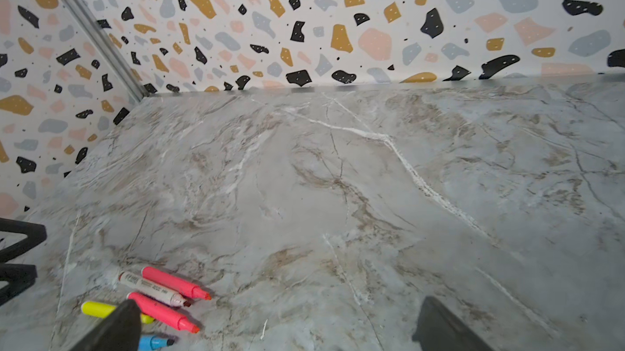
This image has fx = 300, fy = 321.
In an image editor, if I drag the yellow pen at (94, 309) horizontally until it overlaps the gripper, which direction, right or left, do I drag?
Right.
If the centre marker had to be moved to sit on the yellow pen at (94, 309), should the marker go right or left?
Left.
